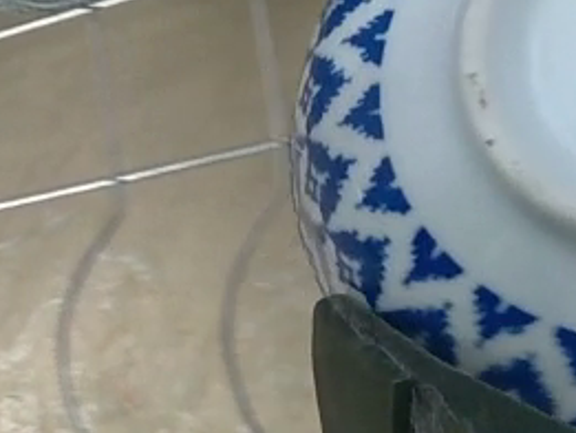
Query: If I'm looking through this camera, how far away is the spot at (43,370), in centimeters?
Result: 23.6
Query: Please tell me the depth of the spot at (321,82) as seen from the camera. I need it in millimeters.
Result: 137
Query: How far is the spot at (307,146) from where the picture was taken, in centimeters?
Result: 13.9
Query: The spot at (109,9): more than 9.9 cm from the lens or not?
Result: Yes
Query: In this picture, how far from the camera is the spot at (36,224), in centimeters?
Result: 24.1
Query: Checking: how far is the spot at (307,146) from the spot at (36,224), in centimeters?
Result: 12.7
